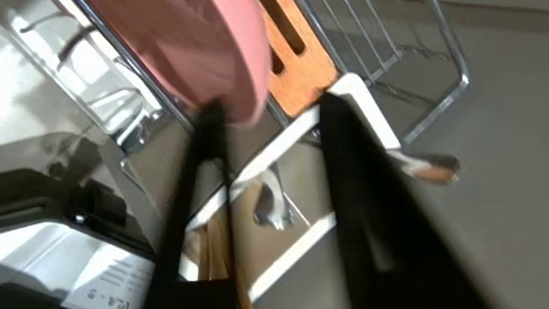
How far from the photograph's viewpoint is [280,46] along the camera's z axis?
30.0 centimetres

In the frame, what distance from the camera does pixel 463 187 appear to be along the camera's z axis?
13.69 inches

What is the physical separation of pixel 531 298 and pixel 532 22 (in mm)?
237

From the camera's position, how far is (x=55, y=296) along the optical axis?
0.628 m

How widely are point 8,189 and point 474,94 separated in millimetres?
682

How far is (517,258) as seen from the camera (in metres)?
0.296

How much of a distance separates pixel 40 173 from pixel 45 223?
0.233m

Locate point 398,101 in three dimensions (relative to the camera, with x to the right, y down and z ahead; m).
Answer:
(0.093, -0.040, 0.417)

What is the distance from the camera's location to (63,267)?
2.042 feet

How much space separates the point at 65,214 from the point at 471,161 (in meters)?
0.474

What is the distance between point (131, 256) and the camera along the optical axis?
65.3 centimetres

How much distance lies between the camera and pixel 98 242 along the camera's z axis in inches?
24.89

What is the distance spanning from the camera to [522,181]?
328 millimetres

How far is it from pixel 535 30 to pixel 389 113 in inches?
4.93

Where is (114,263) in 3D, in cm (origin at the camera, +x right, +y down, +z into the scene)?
(-19.6, 13.3, 64.8)

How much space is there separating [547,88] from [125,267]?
0.499m

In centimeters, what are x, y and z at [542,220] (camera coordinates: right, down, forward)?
(14.4, 3.6, 30.3)

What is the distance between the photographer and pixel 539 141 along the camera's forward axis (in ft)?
1.124
